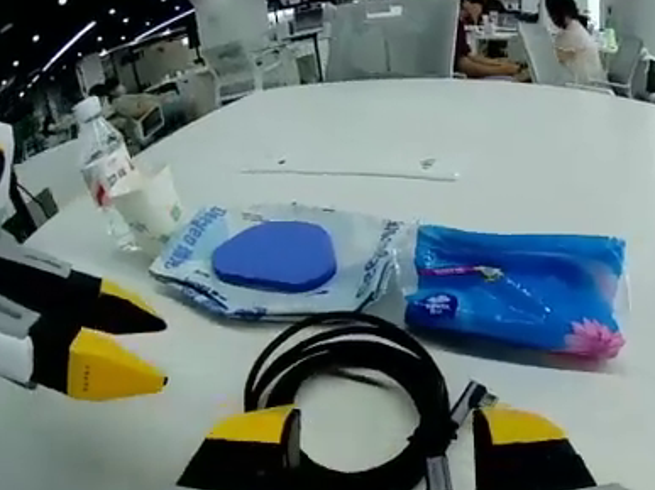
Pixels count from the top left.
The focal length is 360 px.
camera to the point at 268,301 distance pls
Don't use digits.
Twenty-six centimetres

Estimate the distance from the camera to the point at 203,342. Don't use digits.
Twenty-four centimetres

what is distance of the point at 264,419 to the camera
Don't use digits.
Ten centimetres

